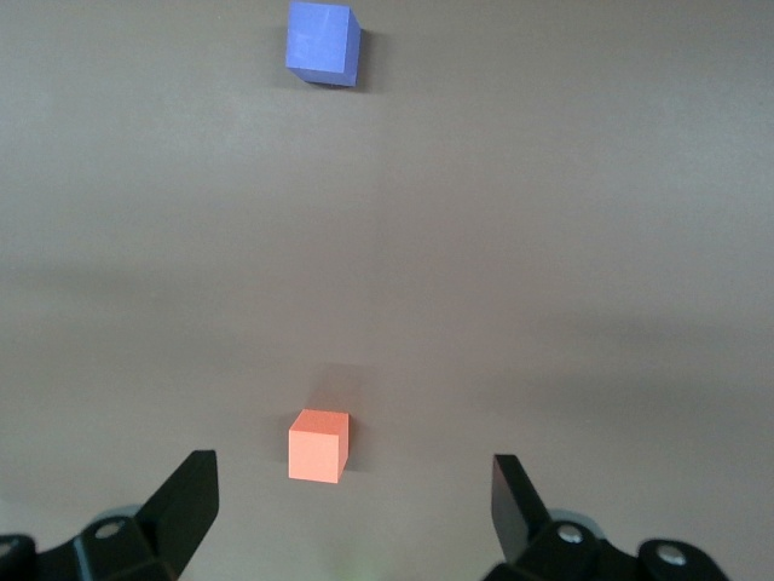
Which horizontal and vertical shift centers the end effector on the blue block?
[A] 0.050 m left; 0.276 m down
[B] 0.050 m right; 0.276 m up
[C] 0.050 m right; 0.276 m down
[D] 0.050 m left; 0.276 m up
[D]

How far past the fingertips, in the pointing direction, is the blue block?
[A] 0.318 m
[B] 0.458 m
[C] 0.950 m
[D] 0.660 m
[A]

